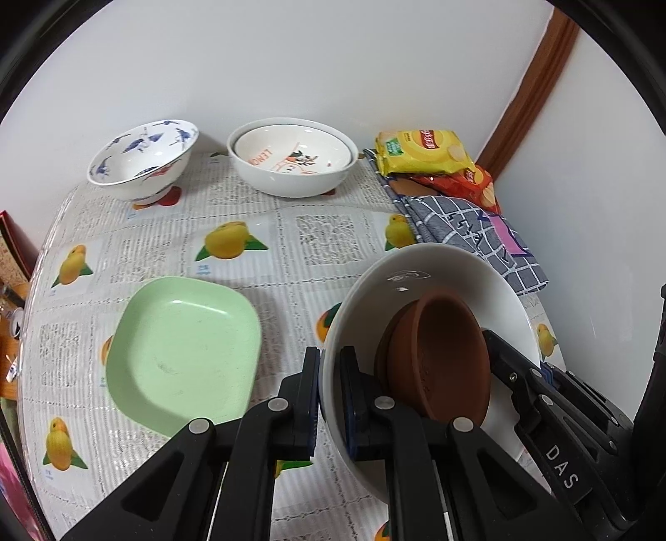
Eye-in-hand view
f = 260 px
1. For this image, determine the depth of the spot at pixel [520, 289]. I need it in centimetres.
35 centimetres
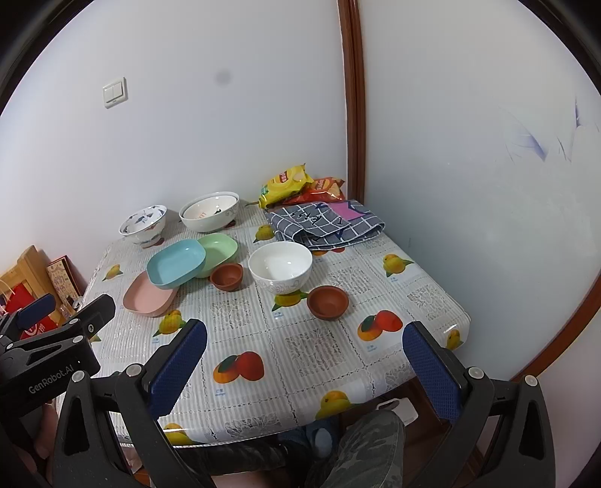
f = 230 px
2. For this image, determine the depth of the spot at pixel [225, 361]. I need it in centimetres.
33 centimetres
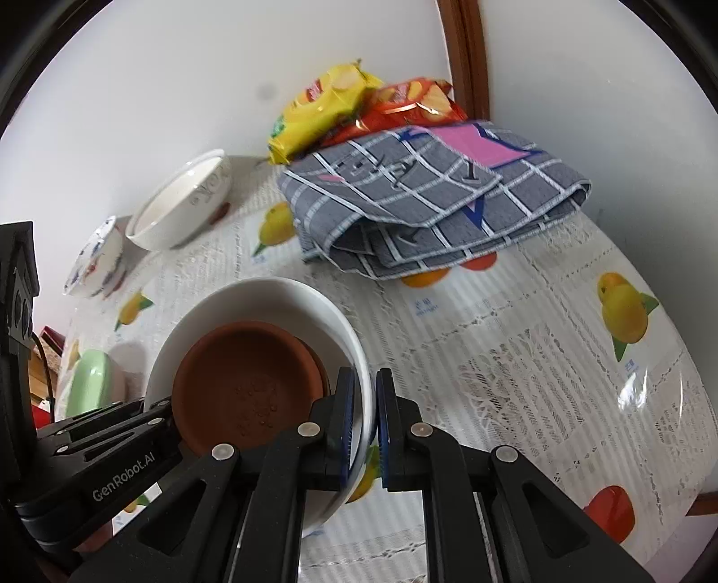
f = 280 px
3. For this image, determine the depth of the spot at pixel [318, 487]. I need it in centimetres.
6 centimetres
